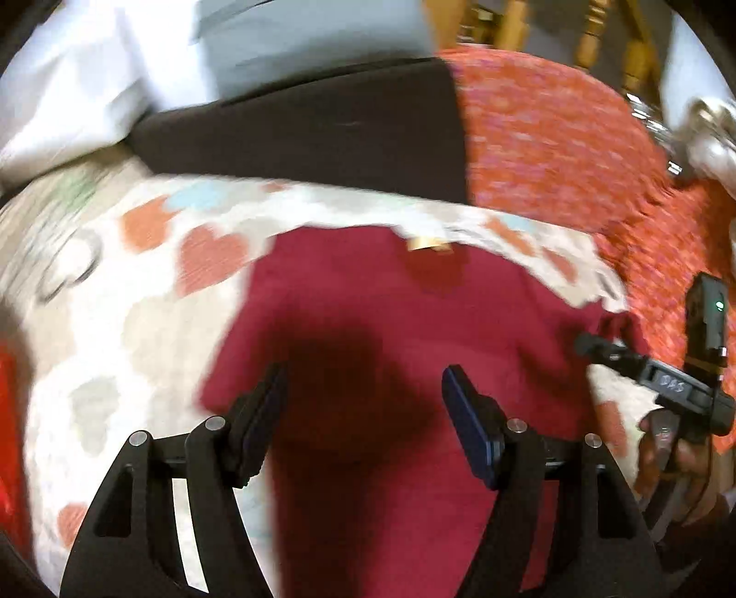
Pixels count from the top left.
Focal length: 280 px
Q: What's the depth of the sweater at (368, 299) in this frame? I need it in meters. Return JSON.
A: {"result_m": 0.267}
Q: Depth to point (270, 260), please. I need it in meters. Return JSON.
A: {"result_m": 0.262}
Q: How far from the sweater at (368, 299) is point (243, 189)? I need it in meters. Return JSON.
A: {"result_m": 0.251}
Q: How far is point (303, 151) from point (530, 153)? I need it in meters. Return JSON.
A: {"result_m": 0.402}
Q: Camera distance of point (286, 340)? I need it in meters. Return JSON.
A: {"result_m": 0.220}
Q: Does point (530, 153) lie farther from the camera than point (295, 209)? Return JSON.
A: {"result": true}
Q: distance from point (153, 327) to point (270, 260)? I need it in meters. Return JSON.
A: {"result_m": 0.130}
Q: I'd like to know the distance between point (295, 209) and point (286, 340). I need it in meters. Return JSON.
A: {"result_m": 0.194}
